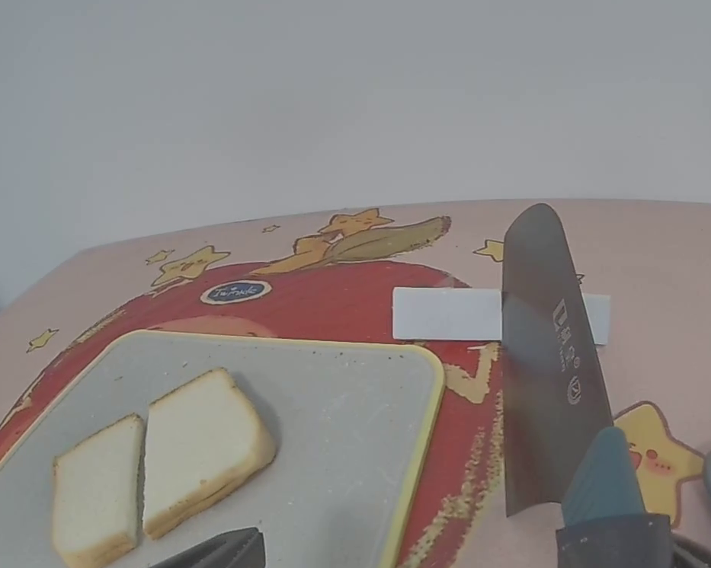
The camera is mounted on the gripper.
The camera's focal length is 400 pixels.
Which is nearer to the camera, would you say: pixel x=355, y=516 or pixel x=670, y=84?
pixel x=355, y=516
In this image, which is closer: pixel x=398, y=432 or pixel x=482, y=155?
pixel x=398, y=432
At what distance from the camera does pixel x=683, y=310 appear?
0.188 meters
